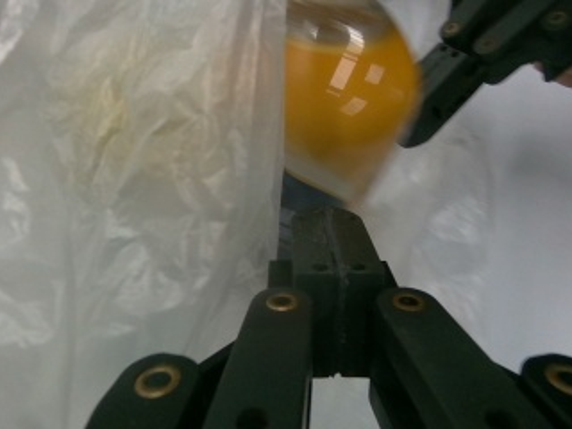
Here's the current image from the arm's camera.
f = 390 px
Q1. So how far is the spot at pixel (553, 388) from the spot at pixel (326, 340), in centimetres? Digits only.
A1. 3.9

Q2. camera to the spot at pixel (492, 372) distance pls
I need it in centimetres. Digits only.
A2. 5.5

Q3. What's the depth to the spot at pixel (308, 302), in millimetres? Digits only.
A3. 72

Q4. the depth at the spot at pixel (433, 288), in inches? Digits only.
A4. 8.4

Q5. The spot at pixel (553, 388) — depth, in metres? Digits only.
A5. 0.055

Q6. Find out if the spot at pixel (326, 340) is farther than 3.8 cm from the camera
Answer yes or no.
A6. Yes.

